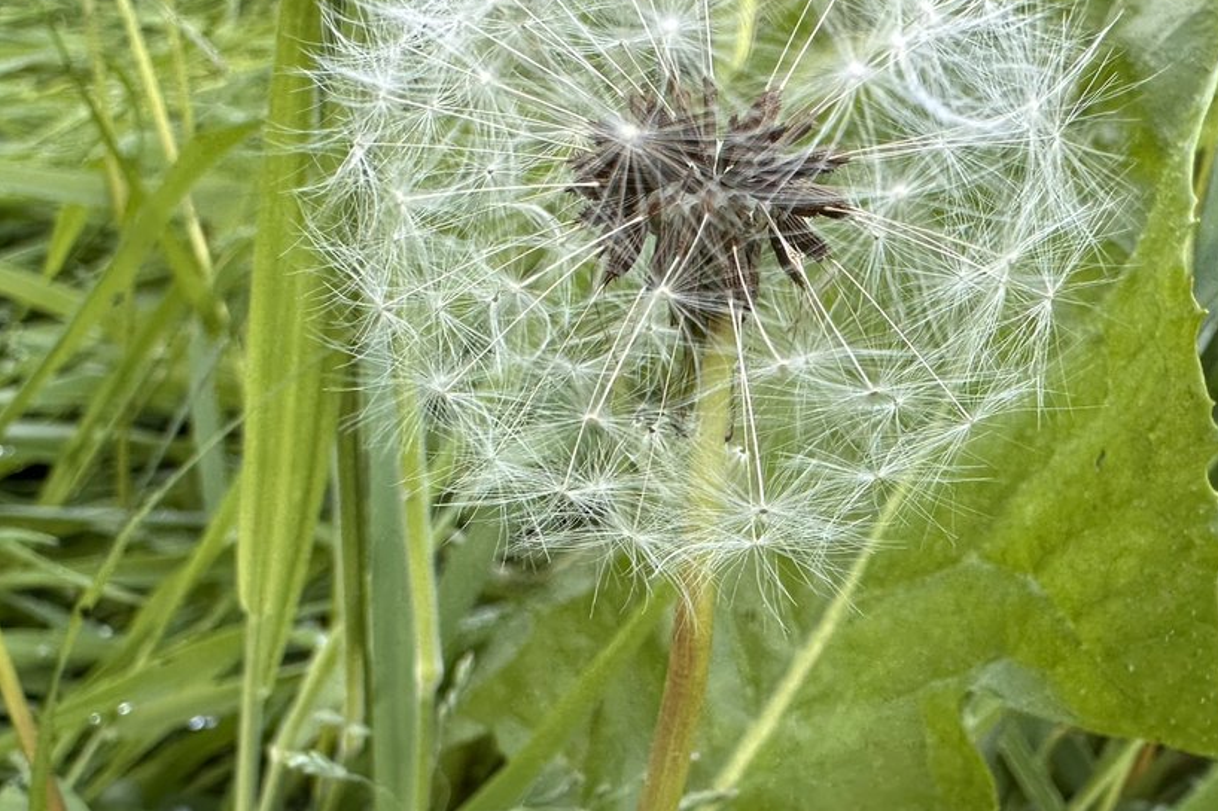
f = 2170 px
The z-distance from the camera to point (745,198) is 11 centimeters.
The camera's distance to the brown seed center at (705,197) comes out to 11 centimeters.
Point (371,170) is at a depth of 13 centimeters.
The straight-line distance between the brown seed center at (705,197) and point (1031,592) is 4 centimeters.
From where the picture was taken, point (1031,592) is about 13 centimeters away.
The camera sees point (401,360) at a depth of 13 centimeters.
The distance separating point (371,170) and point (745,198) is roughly 3 centimeters.
